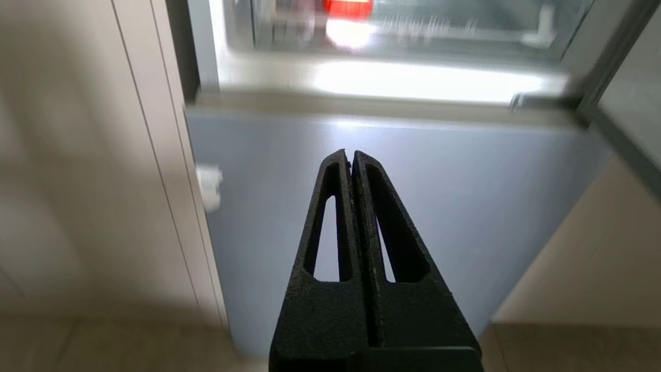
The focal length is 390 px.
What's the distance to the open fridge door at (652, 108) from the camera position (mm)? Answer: 444 mm or so.
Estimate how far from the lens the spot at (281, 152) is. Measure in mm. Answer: That's 563 mm.
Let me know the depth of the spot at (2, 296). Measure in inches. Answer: It's roughly 38.9 in from the lens.
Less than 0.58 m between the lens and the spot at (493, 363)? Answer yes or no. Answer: No.
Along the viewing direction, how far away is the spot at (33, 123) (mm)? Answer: Estimated at 626 mm.
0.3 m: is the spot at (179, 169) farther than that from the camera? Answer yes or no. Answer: Yes.
